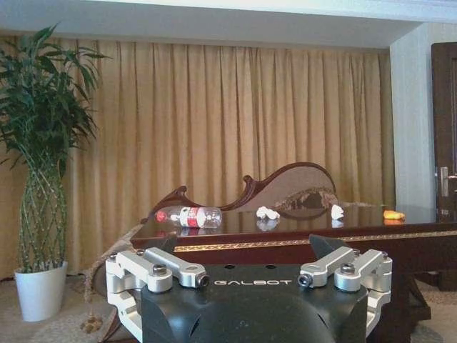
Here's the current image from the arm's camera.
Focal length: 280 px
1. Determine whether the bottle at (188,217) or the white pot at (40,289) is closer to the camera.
Going with the bottle.
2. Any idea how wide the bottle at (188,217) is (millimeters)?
Roughly 59 millimeters.
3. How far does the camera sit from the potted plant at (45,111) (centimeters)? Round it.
Roughly 199 centimeters.
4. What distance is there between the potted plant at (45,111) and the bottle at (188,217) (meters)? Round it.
Straight line: 1.74 meters.
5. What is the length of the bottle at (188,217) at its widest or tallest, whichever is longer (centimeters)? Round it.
Somewhere around 21 centimeters.
